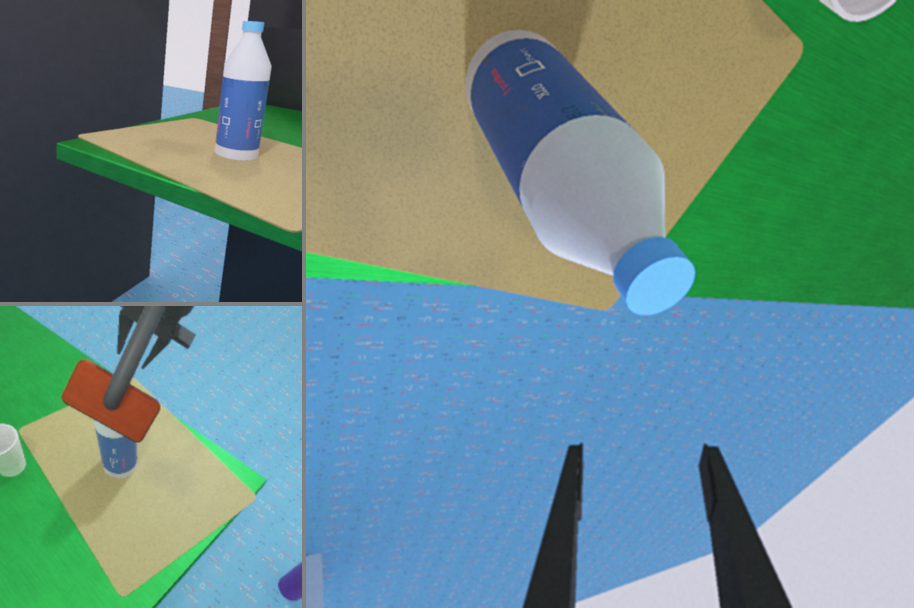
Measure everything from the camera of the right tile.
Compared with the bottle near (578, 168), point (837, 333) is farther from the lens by 2.42 metres.
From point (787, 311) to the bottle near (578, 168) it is 2.17 metres.
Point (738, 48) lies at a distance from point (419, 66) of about 0.23 metres.
